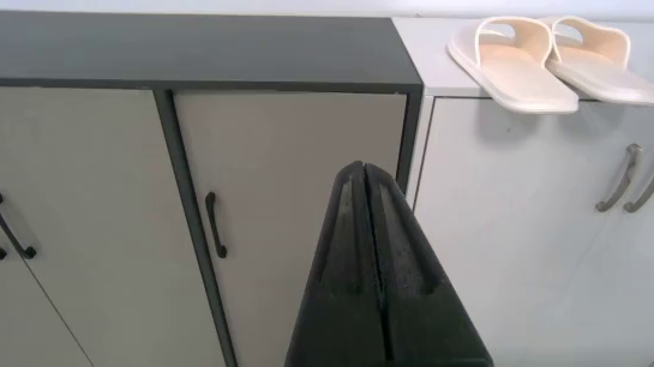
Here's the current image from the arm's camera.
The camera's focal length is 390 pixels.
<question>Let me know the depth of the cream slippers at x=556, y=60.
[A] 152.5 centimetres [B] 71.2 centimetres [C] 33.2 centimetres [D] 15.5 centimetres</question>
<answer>[C]</answer>
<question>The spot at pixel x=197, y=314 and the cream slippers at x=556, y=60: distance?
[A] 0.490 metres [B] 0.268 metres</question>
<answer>[A]</answer>
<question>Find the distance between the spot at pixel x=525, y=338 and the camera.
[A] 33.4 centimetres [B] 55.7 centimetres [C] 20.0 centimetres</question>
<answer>[B]</answer>
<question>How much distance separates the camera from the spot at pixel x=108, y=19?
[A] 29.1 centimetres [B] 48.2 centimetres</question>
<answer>[B]</answer>
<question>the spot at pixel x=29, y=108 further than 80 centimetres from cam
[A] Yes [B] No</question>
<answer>[B]</answer>
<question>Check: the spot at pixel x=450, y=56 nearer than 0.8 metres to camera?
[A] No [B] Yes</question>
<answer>[B]</answer>
